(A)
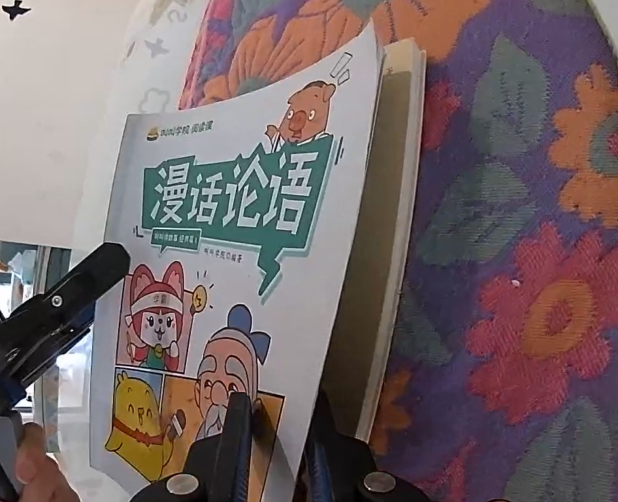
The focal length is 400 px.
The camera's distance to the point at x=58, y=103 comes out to 1.16 m.
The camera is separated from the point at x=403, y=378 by 0.11 m.
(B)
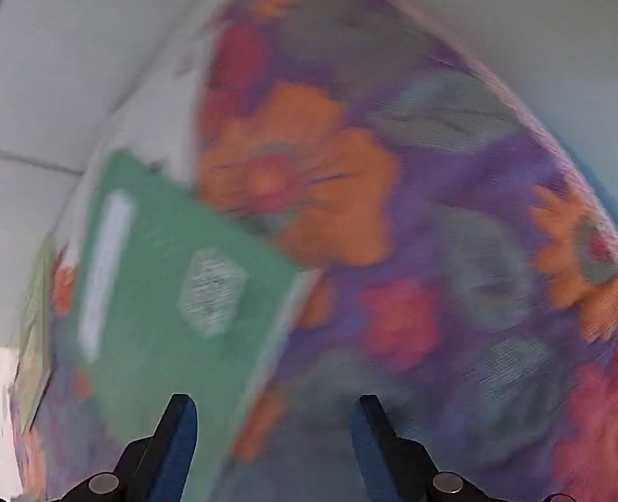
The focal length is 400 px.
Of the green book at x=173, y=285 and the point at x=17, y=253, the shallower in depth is the green book at x=173, y=285.
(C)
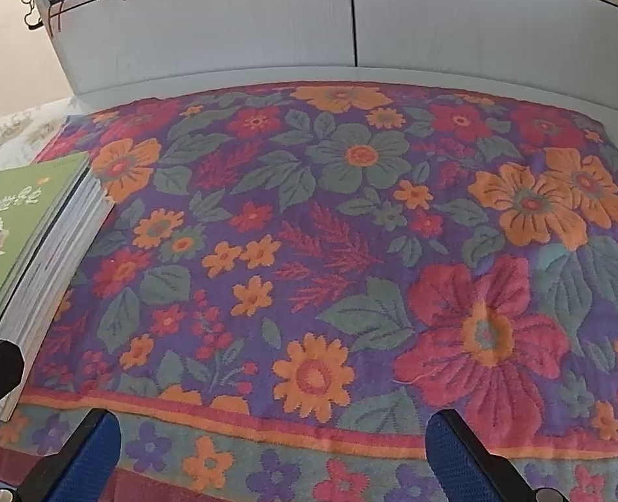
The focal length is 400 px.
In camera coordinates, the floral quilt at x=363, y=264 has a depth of 0.28 m.
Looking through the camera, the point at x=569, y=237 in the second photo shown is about 0.09 m away.
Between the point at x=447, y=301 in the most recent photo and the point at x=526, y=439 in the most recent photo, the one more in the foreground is the point at x=526, y=439 in the most recent photo.
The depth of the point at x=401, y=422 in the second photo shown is 0.11 m.
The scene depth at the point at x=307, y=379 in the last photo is 0.22 m.
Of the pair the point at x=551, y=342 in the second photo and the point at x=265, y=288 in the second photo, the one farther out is the point at x=265, y=288 in the second photo.
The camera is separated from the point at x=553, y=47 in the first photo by 0.09 m.
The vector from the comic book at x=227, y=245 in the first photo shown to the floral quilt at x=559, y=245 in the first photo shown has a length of 0.11 m.
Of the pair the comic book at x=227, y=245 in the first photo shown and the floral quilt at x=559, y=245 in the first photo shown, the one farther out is the comic book.
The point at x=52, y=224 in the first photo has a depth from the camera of 1.22 m.
